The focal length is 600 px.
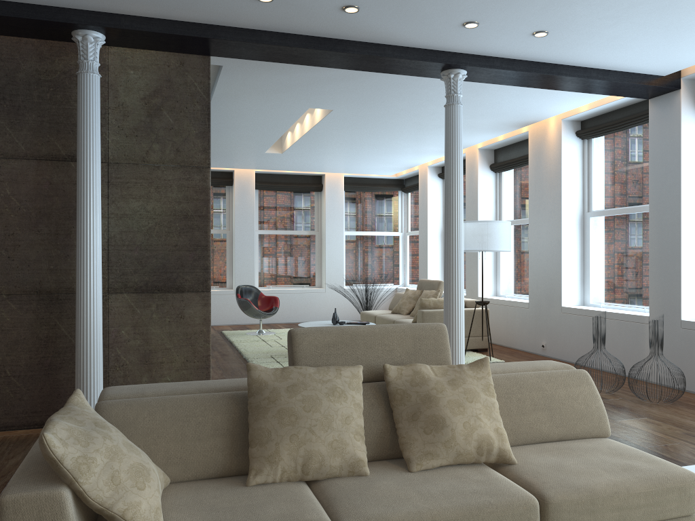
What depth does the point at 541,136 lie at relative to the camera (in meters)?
7.87

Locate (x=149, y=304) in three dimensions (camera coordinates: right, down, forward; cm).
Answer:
(-155, 35, 472)

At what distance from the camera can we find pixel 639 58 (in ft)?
17.0

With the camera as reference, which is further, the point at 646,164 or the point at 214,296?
the point at 214,296

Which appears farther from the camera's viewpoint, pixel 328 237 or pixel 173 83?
pixel 328 237

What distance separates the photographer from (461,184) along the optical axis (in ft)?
17.1

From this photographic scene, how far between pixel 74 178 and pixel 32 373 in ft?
4.90

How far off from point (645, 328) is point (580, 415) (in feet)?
12.5

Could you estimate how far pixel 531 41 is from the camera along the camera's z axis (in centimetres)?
479

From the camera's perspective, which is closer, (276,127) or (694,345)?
(694,345)

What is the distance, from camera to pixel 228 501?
2.15 metres

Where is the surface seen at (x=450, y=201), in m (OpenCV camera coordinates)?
(0.89, -0.51, 5.21)

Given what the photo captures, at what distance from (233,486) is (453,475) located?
2.83 feet

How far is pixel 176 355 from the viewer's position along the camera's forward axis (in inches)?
188

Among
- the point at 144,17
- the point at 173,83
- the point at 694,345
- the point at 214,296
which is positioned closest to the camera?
the point at 144,17

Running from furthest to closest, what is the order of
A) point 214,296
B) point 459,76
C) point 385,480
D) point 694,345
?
1. point 214,296
2. point 694,345
3. point 459,76
4. point 385,480

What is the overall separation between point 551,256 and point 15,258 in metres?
6.00

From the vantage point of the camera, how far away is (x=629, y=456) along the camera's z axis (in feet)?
8.64

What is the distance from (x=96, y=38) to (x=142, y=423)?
3134mm

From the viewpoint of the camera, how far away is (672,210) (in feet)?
19.2

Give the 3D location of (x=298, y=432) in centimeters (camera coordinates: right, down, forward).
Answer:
(-19, 67, 236)

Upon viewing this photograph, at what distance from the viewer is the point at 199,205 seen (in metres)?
4.84

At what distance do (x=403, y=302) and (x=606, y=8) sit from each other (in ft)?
19.5
